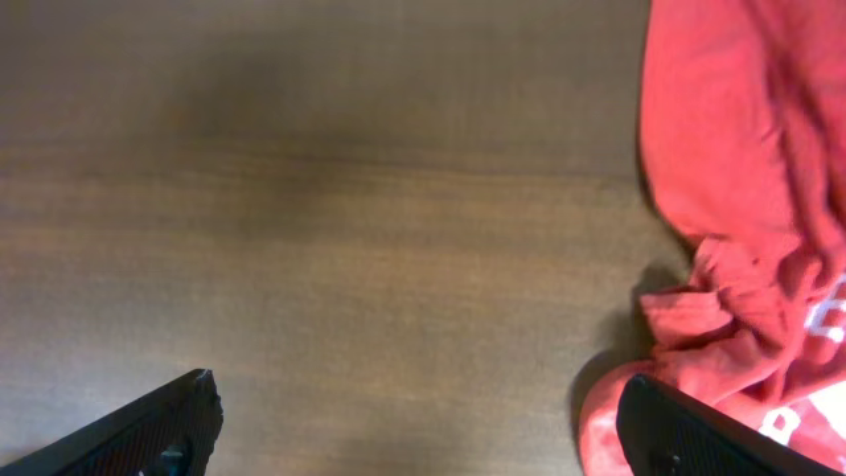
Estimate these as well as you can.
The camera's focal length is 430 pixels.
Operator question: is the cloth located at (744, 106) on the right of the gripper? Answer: yes
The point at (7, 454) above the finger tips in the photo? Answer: no
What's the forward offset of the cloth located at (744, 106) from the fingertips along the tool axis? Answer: 0.297 m
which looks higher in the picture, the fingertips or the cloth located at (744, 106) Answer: the cloth located at (744, 106)
